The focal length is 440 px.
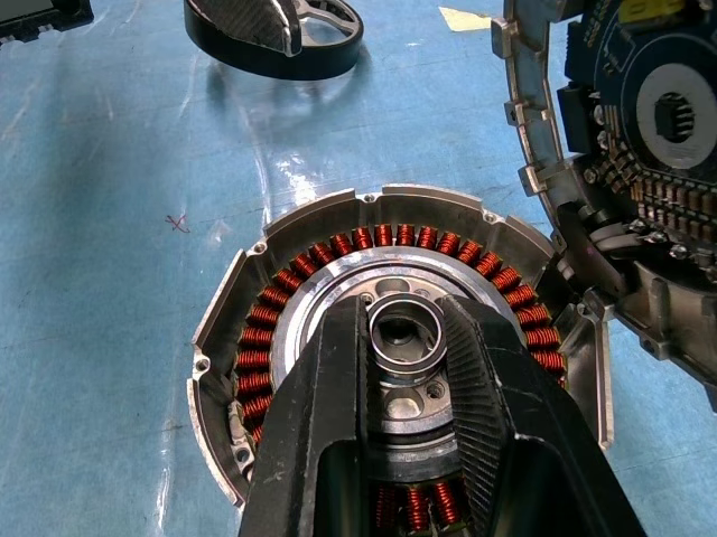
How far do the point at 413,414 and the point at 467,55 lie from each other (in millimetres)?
205

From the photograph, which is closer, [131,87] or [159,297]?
[159,297]

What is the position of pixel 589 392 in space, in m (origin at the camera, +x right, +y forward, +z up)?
(0.051, 0.096, -0.027)

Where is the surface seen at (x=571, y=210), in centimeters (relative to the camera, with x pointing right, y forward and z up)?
(5.0, 10.0, 1.3)

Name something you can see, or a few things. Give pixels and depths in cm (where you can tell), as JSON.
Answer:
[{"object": "small silver ring", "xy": [406, 360]}, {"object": "motor housing", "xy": [337, 252], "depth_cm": 12.4}]

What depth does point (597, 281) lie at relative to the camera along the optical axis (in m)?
0.098

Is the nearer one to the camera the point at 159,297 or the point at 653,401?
the point at 653,401

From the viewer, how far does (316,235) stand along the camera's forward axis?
12.9 cm

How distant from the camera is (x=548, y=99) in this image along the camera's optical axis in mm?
97

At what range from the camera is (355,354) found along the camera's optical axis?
0.247ft

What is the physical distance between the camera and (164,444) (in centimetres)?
12.4

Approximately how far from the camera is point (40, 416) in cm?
13.0

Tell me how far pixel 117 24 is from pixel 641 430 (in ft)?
1.080

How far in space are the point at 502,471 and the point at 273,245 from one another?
0.083 m

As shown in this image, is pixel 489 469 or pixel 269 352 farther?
pixel 269 352

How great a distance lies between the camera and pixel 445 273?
4.53 inches

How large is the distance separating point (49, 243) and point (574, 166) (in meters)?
0.180

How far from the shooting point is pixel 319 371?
0.071 meters
